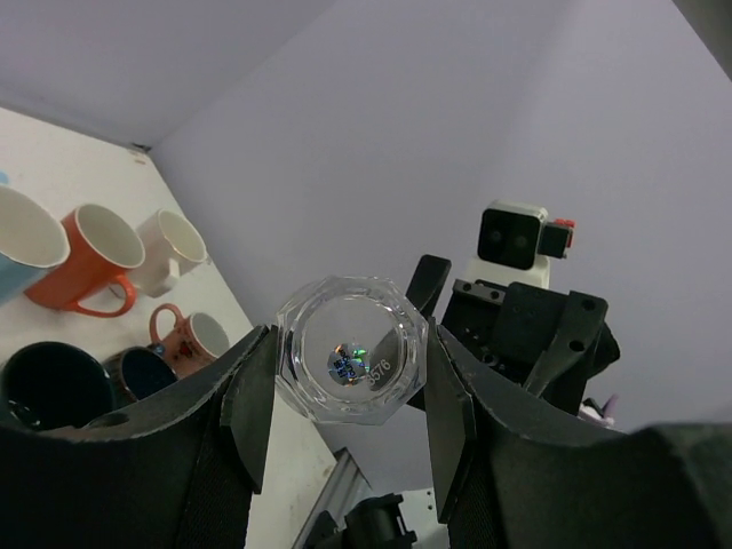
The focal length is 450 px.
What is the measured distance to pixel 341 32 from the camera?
0.849 metres

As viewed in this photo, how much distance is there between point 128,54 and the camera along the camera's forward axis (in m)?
0.670

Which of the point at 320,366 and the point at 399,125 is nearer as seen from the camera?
the point at 320,366

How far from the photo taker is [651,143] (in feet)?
2.500

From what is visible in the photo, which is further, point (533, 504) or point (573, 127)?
point (573, 127)

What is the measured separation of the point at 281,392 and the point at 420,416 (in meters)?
0.771

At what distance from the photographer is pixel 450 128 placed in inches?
32.37

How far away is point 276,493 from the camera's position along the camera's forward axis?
629 mm

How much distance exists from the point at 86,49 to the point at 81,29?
0.036 meters

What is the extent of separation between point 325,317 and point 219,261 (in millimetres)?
831

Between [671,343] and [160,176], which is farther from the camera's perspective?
[160,176]

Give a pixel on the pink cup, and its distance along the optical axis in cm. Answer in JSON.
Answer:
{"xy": [191, 336], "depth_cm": 51.9}

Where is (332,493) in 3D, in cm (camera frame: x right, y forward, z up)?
(-6.9, 74.9, -36.4)

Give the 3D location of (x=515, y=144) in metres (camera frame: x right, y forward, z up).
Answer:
(0.257, 0.803, 0.241)

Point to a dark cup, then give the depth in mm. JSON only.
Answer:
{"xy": [52, 387], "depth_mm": 374}

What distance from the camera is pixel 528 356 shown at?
10.68 inches

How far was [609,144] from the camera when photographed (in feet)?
2.540

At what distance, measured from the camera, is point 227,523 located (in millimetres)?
93

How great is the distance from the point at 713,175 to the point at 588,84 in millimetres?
261
